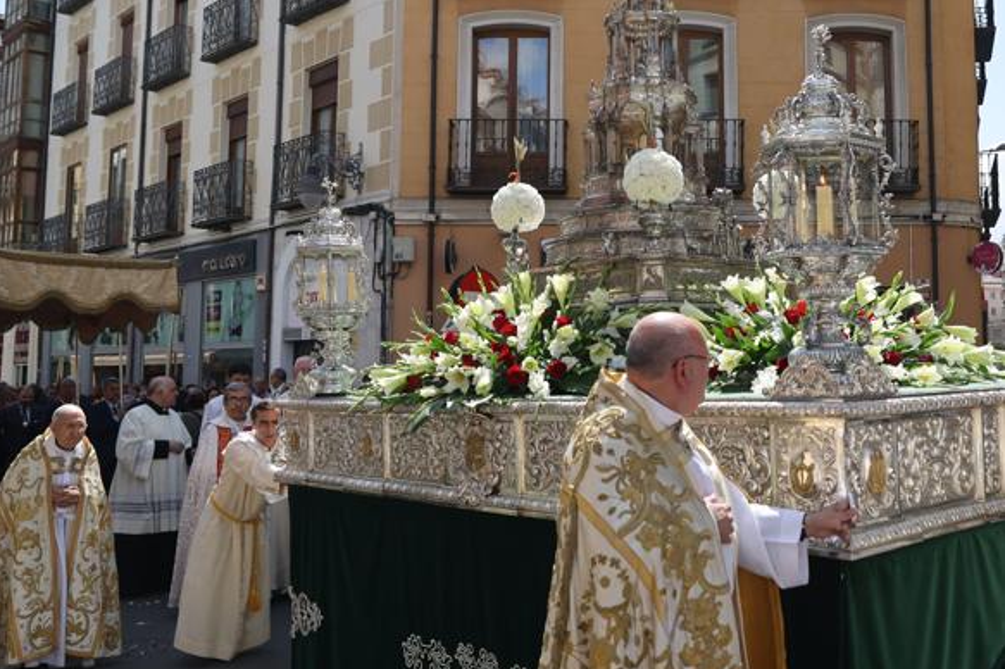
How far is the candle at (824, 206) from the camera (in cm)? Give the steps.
Edge pixels: (823, 173), (824, 239)
Physical size ≈ 20.6 cm
Size in the image = √((824 − 823)² + (239 − 173)²) = 66 px
Focal length ≈ 1030 px
Depth = focal length × physical size ÷ size in the image = 1030 × 20.6 ÷ 66 = 321.5 cm
